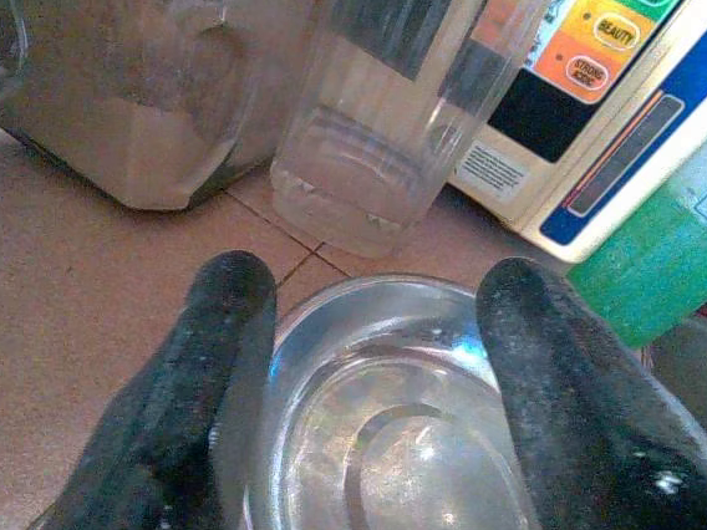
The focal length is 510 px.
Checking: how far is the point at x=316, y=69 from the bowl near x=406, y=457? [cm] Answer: 15.2
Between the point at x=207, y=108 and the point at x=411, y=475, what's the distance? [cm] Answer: 14.9
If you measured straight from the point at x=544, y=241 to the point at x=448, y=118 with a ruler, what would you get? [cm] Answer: 9.8
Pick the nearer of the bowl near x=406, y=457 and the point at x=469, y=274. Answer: bowl near x=406, y=457
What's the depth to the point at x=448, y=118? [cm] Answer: 21.9
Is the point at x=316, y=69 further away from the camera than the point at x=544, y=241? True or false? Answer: False.
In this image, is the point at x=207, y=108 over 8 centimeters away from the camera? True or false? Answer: True.
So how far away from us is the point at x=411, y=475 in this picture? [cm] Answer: 18.0
